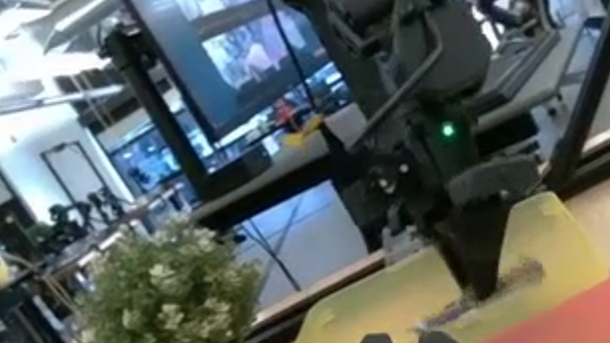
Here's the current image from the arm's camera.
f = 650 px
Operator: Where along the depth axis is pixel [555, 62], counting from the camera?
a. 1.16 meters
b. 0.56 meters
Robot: a.
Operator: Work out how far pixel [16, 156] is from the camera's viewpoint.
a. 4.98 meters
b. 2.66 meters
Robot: a.
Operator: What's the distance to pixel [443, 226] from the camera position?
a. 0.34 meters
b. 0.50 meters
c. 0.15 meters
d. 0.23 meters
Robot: b.
